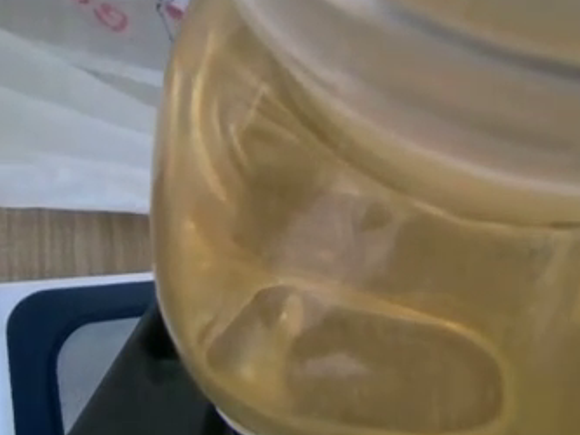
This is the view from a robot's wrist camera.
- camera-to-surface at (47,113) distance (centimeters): 25
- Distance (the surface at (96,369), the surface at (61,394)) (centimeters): 1
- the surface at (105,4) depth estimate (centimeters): 30
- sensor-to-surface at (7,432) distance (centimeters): 15
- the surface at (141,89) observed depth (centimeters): 30
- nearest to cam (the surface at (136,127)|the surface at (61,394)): surface at (61,394)
